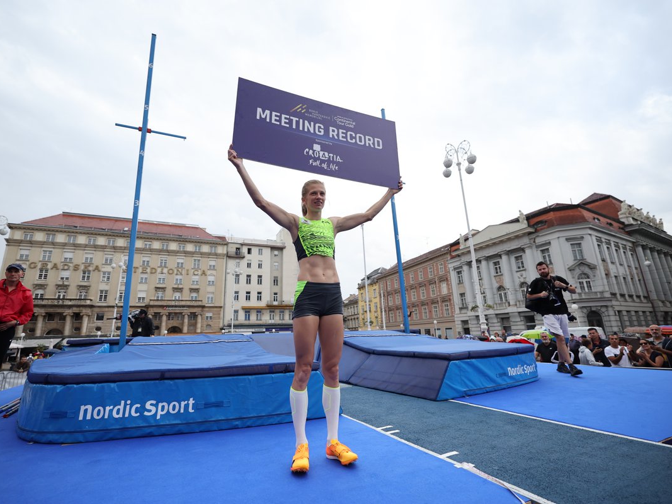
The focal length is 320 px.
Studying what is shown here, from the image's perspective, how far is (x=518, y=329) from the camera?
3283 centimetres

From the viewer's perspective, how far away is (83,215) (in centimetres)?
4297

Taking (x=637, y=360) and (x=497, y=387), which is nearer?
(x=497, y=387)

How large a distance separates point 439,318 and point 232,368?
4267 cm

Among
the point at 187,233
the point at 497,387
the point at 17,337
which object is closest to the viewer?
the point at 497,387

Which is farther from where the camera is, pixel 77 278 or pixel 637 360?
pixel 77 278

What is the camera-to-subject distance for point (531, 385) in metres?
5.01

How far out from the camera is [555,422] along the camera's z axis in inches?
121

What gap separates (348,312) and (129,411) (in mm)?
70692

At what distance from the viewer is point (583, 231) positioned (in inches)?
1193

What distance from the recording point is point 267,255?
50.7 metres

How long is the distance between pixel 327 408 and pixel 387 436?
714mm

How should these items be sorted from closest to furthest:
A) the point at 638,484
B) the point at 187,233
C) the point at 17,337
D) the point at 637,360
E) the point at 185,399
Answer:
the point at 638,484
the point at 185,399
the point at 637,360
the point at 17,337
the point at 187,233

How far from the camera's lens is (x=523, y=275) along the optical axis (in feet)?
109

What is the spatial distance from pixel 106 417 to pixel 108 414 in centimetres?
2

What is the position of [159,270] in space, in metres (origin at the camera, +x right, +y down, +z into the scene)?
(-24.06, 2.51, 43.12)

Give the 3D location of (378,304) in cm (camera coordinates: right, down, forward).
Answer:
(747, 932, 5689)

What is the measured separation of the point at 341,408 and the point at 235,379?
4.87 feet

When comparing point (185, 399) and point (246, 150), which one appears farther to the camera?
point (246, 150)

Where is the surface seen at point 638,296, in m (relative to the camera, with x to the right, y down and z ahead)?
(30.95, 4.53, 33.26)

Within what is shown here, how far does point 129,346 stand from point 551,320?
7.21 meters

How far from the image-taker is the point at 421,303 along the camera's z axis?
4635 centimetres

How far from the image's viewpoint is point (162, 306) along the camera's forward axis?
41.1m
